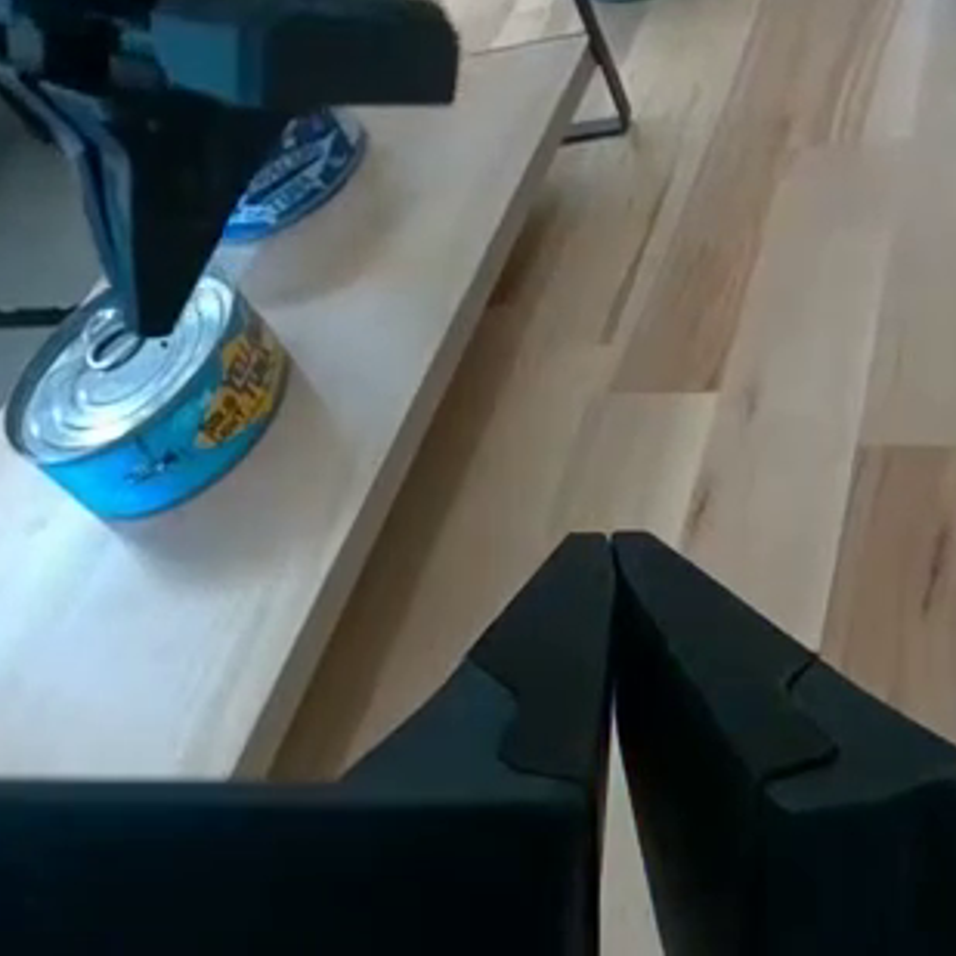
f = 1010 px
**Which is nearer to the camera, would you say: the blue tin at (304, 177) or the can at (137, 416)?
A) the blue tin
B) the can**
B

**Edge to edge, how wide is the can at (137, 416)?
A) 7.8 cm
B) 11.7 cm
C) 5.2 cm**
A

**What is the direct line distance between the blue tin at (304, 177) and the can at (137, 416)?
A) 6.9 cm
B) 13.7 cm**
B

